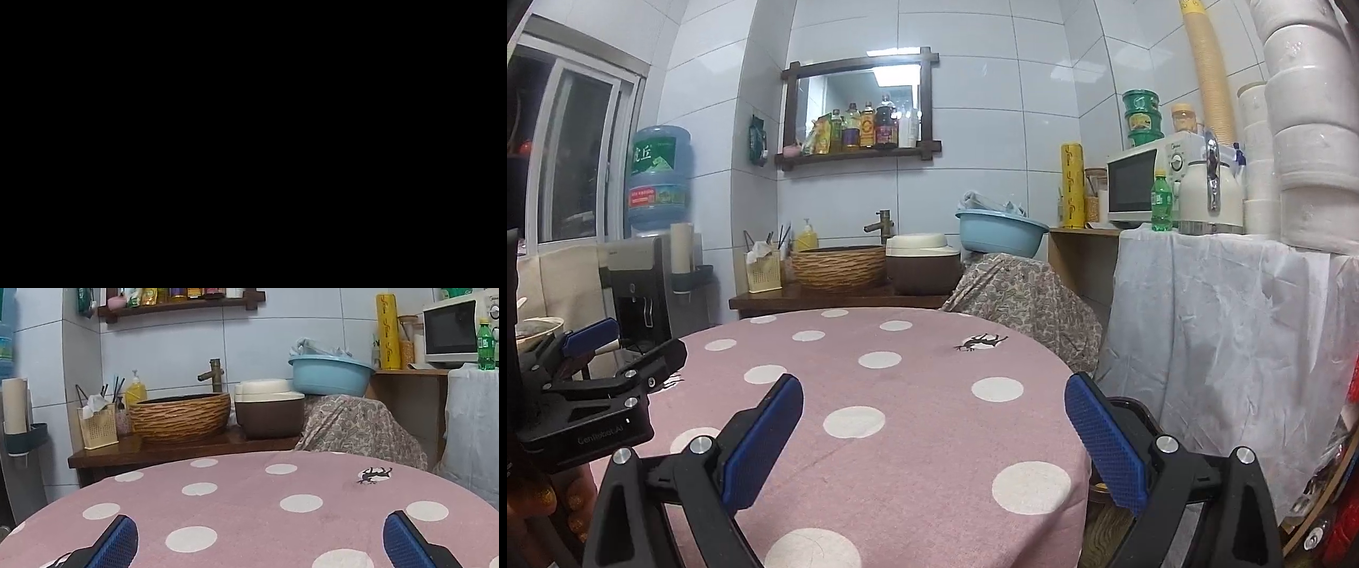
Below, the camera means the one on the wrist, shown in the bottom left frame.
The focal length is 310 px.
<question>Check whether the width of the blue bowl @ (332, 372) is under 7 centimeters.</question>
<answer>no</answer>
<question>What's the z-distance of the blue bowl @ (332, 372) from the camera?</question>
<answer>106.7 centimeters</answer>
<question>If I'm looking through this camera, how far away is the wicker basin @ (182, 418)?</question>
<answer>96.2 centimeters</answer>
